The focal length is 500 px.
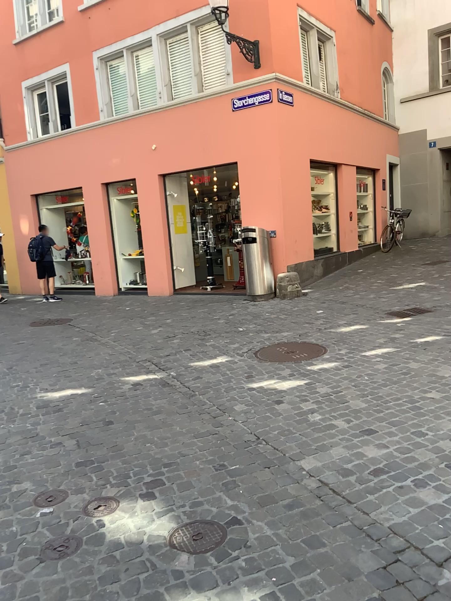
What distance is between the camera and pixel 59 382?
478cm

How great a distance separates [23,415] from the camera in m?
3.91

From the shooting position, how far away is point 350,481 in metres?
2.57

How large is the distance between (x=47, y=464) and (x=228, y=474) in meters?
1.10

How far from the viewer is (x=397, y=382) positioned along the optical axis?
3900 millimetres

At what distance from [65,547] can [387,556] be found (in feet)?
4.43

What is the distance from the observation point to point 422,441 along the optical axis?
2.88 m

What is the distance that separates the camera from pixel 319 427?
327cm

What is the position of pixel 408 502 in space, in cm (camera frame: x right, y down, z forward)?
(85, 94, 233)

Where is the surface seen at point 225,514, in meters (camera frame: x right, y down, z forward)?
(0.00, 1.01, 2.36)

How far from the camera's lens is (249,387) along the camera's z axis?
423cm

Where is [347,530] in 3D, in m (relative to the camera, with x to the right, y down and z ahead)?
(0.52, 1.00, 2.17)

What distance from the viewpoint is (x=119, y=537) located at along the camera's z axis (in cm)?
222

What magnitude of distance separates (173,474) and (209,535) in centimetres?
63

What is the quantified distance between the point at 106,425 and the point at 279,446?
51.3 inches

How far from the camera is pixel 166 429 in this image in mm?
3449
